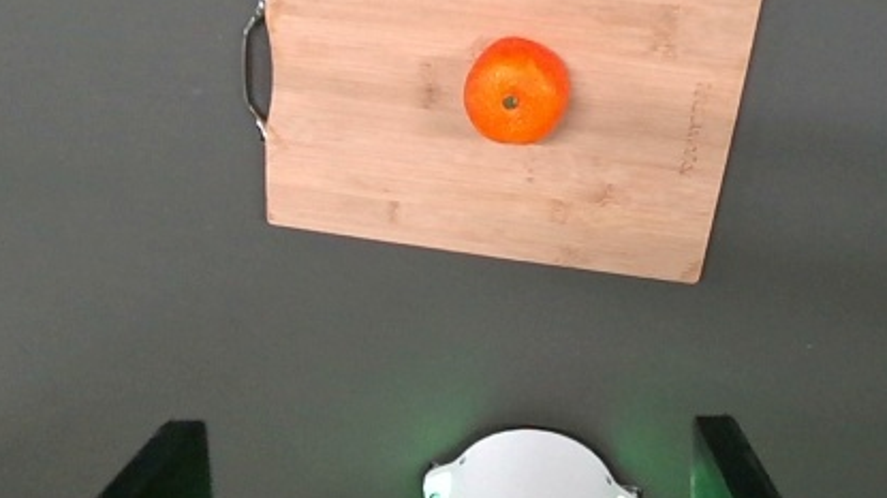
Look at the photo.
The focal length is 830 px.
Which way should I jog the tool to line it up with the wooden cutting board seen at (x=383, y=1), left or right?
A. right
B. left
B
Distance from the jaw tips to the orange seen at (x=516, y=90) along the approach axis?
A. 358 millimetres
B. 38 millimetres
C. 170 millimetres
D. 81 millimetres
A
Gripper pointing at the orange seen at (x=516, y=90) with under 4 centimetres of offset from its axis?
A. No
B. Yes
A
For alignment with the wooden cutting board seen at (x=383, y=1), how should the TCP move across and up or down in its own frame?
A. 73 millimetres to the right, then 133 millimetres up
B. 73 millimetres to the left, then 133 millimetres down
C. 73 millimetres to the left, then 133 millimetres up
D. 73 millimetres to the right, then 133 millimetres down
C
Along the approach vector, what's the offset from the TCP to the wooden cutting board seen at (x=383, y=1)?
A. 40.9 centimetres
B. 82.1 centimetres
A
